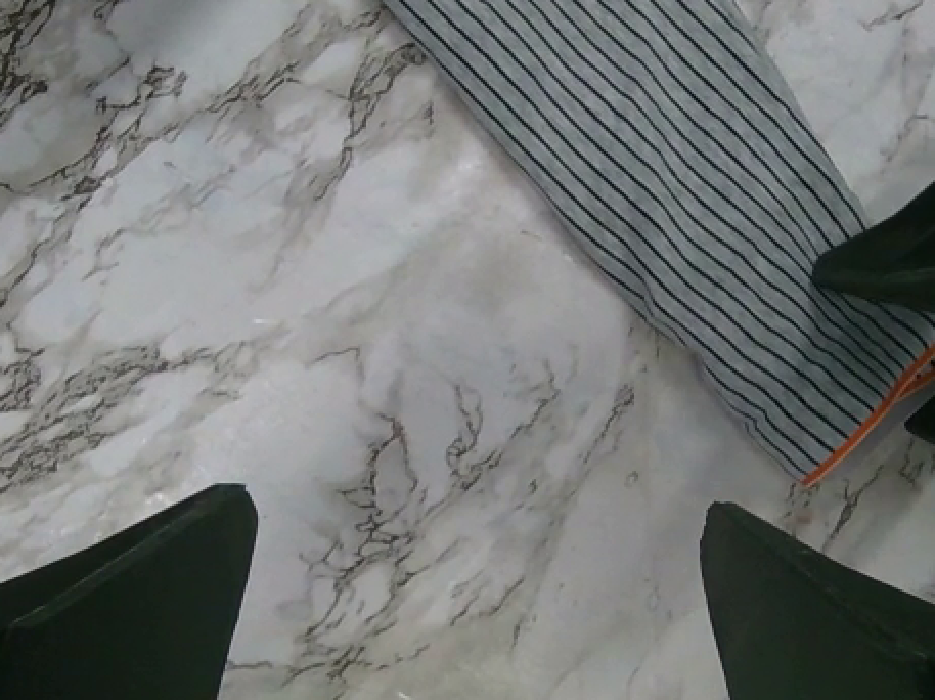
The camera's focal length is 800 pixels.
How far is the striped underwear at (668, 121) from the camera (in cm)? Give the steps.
Real span ≈ 8.6 cm
Edge pixels: (559, 211), (760, 47)
Apparent span = √((760 - 559)² + (211 - 47)²) = 259 px
Depth = focal length · real span / apparent span = 800 · 8.6 / 259 = 26.6 cm
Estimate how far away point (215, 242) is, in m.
0.258
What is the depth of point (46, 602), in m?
0.089
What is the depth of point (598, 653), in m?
0.281
